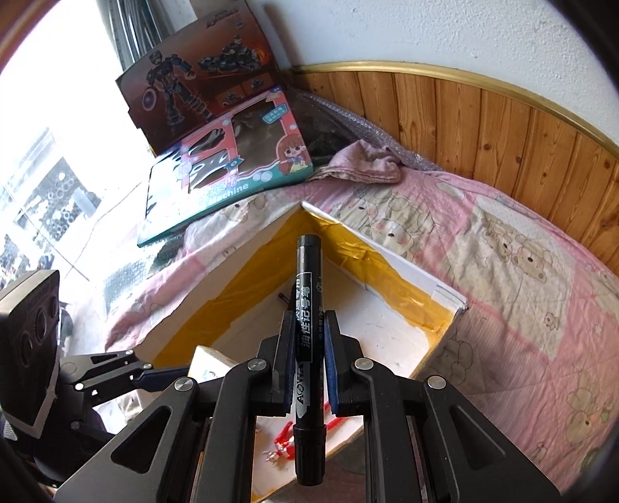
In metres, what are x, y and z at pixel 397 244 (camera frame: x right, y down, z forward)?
(0.144, -0.019, 0.360)

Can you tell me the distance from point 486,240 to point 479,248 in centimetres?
2.6

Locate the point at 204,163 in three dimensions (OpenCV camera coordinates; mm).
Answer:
(-255, -233, 527)

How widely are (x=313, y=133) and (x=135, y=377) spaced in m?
0.603

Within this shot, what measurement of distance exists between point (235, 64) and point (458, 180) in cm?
61.6

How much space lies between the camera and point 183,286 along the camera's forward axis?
0.427 m

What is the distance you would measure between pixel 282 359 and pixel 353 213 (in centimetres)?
37.9

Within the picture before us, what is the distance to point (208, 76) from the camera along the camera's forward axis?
18.60 inches

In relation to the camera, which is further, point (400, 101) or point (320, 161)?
point (320, 161)

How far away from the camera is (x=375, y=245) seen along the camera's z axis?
0.223m

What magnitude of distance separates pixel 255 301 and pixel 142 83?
2.285 ft

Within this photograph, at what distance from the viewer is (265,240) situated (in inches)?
11.45

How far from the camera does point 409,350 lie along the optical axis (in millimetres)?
258

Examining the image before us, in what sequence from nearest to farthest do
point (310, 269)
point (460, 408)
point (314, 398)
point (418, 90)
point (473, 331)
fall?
point (460, 408), point (314, 398), point (310, 269), point (473, 331), point (418, 90)

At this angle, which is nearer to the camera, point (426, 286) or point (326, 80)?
point (426, 286)

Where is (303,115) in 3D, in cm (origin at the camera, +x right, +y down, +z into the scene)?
(-0.6, -36.9, 54.7)

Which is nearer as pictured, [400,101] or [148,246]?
[400,101]

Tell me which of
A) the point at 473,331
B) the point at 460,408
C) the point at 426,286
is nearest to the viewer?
the point at 460,408

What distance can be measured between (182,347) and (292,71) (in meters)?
0.709

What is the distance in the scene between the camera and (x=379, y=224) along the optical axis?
39.7cm

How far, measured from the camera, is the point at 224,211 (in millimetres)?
469

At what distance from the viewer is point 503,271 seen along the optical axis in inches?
10.73

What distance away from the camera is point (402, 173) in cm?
46.2
